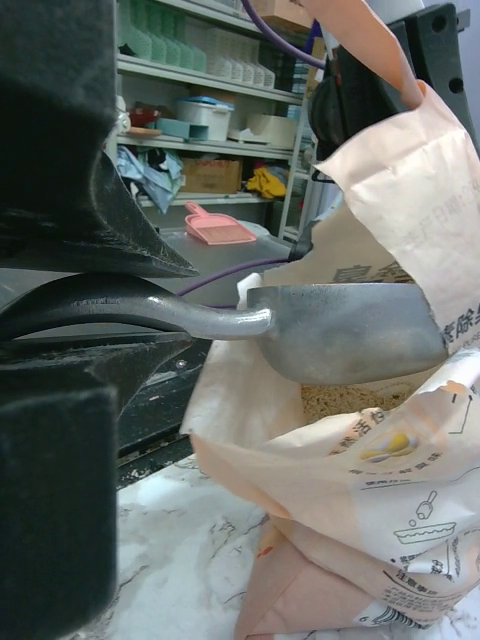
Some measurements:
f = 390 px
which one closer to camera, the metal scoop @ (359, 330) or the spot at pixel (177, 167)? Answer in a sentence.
The closer one is the metal scoop @ (359, 330).

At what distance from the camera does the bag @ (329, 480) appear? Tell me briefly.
Looks like 15.7 cm.

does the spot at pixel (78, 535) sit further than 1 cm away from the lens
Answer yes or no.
yes

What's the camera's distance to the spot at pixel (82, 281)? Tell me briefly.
About 11.6 cm from the camera.

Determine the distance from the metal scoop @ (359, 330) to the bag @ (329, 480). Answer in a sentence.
It comes to 6.2 cm.

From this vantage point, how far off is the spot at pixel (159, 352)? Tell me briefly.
10.6 cm from the camera.

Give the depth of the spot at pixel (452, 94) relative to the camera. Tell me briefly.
21.2 cm from the camera.

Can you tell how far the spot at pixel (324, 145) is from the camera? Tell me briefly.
33.2 cm or so.

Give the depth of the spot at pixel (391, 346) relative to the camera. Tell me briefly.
Close to 15.1 cm.

